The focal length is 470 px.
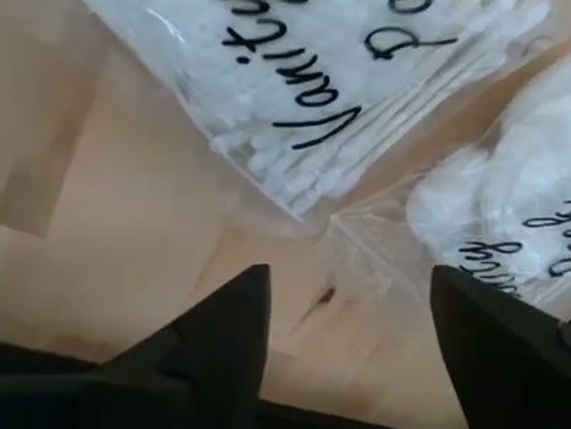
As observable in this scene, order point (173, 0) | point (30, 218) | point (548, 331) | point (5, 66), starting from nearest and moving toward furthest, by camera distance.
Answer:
1. point (548, 331)
2. point (173, 0)
3. point (5, 66)
4. point (30, 218)

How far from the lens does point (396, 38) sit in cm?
9.7

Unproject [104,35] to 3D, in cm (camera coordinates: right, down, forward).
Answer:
(-4.4, -4.3, 11.4)

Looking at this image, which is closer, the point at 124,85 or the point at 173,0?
the point at 173,0

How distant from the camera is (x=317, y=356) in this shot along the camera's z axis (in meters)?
0.18

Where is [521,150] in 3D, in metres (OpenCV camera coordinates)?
(0.063, -0.017, 0.121)

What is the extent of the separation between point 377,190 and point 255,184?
0.130ft

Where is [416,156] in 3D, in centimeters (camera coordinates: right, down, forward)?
(3.9, -1.7, 13.5)

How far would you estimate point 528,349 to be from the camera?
0.217 ft

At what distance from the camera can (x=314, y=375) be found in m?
0.18

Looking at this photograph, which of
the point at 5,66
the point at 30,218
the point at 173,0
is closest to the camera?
the point at 173,0

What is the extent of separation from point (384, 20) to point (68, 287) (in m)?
0.12

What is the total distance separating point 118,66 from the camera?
117 mm

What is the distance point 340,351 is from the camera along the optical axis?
18.0 cm

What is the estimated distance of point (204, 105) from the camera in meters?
0.11

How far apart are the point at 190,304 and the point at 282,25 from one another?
0.322ft

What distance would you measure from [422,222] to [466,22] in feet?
0.18

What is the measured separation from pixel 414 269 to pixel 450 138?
4.8 cm

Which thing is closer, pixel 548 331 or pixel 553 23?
pixel 548 331

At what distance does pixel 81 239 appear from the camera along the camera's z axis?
14.3cm

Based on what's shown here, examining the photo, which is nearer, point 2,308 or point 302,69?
point 302,69

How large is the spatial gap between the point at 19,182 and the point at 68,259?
2.7cm

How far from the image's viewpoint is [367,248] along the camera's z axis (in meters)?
0.15
